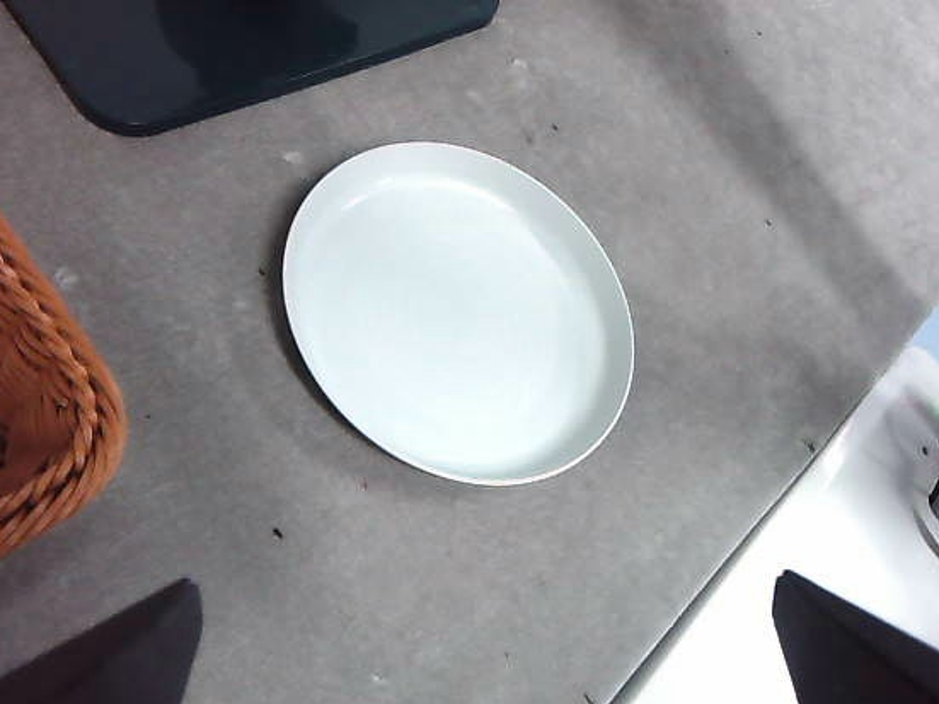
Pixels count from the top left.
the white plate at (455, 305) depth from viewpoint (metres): 0.40
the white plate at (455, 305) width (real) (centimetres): 19
